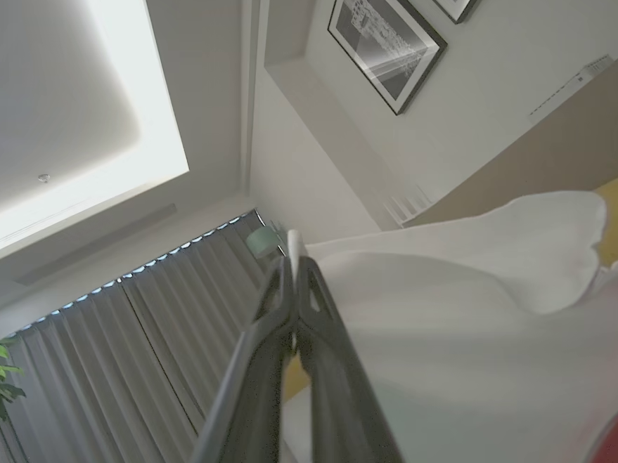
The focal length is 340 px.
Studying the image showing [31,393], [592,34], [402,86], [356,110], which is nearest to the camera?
[592,34]

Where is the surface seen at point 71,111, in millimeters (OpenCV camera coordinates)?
(-1349, -686, 1865)

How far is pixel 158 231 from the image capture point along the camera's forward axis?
3.429 metres

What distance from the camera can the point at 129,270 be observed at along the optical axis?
324.5 centimetres

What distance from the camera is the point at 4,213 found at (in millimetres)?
2175

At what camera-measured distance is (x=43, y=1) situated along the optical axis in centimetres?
137.9

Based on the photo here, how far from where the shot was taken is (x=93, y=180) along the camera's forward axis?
7.859ft

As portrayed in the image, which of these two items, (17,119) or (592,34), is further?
(17,119)

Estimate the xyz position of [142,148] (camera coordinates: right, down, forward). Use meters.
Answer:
(-1.203, -0.601, 2.420)

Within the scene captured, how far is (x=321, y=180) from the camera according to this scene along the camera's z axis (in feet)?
6.837

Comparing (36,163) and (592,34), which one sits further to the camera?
(36,163)

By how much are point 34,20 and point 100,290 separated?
2.444m

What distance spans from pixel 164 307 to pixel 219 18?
98.84 inches

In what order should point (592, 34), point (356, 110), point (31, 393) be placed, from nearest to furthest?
1. point (592, 34)
2. point (356, 110)
3. point (31, 393)

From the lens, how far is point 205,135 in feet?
8.673

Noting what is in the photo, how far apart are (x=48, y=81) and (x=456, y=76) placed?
6.326 feet

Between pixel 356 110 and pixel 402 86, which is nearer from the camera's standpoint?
pixel 402 86

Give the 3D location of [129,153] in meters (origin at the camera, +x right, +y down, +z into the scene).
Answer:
(-1.279, -0.559, 2.385)

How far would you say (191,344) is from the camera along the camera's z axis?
3.151 m

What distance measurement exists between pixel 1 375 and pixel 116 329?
0.923 m

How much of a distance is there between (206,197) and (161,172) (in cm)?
73.2

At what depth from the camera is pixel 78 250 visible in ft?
9.600

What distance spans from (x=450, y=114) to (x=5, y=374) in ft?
11.385
